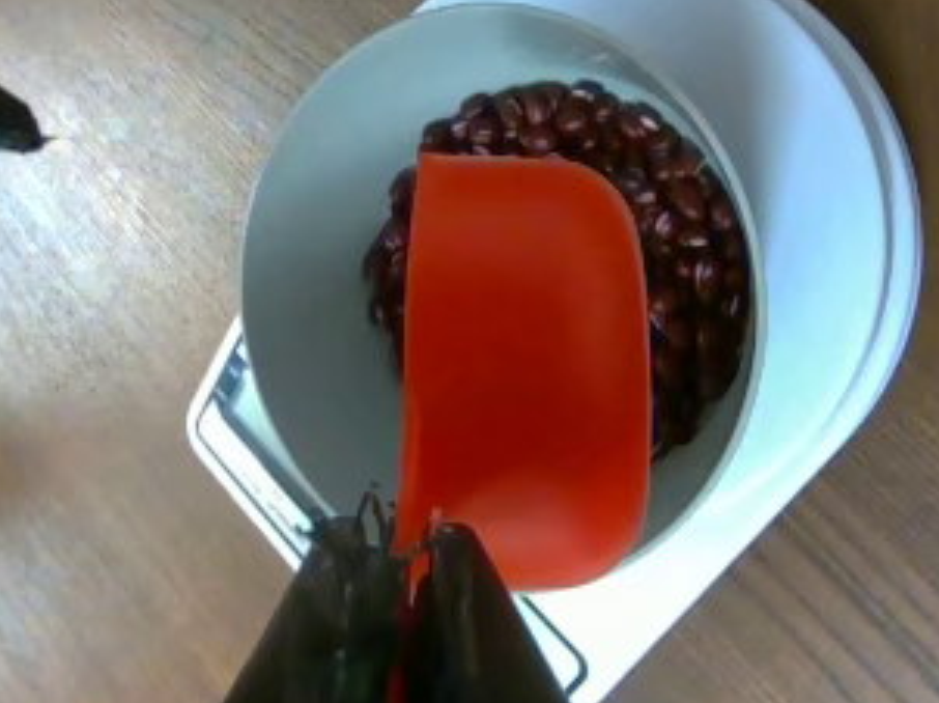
Set the gripper width for the scoop: how wide is it? Reply in plain English.
Answer:
Around 29 millimetres, I'd say.
How far is the beans from me, looking through this camera? Reply in plain English.
Answer:
Approximately 219 millimetres.
Which is farther away in this picture, the scoop or the bowl? Reply in plain English.
Answer:
The bowl is farther.
